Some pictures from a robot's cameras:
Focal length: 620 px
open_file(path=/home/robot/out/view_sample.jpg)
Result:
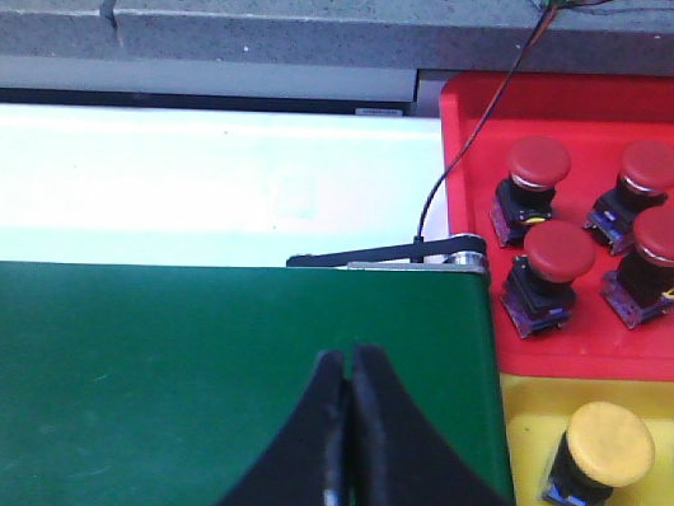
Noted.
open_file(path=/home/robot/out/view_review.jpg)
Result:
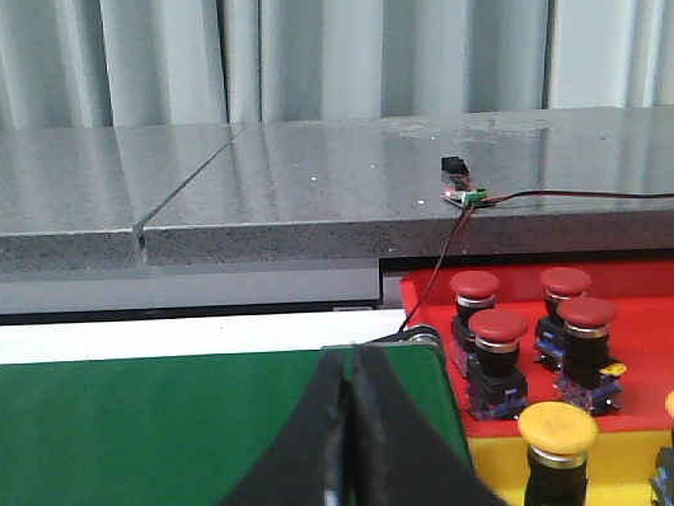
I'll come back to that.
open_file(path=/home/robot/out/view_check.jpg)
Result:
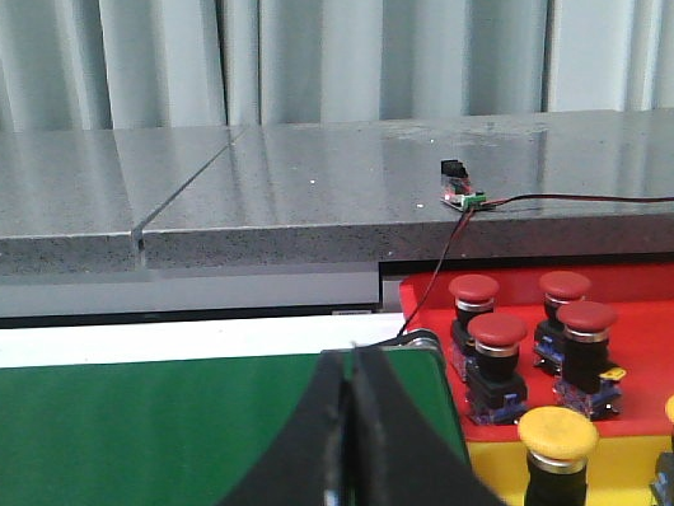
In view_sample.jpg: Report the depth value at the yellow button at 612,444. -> Its depth is about 11.1 inches.
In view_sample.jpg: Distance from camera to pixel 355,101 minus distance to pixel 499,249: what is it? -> My estimate is 3.2 inches.
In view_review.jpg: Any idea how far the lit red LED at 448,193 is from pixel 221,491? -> I get 15.9 inches.
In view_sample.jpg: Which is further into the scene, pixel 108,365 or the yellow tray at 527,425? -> The yellow tray at 527,425 is further away.
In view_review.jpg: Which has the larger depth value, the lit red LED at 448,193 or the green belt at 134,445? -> The lit red LED is further.
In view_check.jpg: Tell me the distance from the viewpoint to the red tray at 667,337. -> 21.2 inches from the camera.
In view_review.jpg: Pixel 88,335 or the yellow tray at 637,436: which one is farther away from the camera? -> Pixel 88,335 is deeper.
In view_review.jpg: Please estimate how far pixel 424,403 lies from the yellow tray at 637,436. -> 5.4 inches
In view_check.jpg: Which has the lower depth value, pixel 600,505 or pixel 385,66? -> Pixel 600,505 is closer.
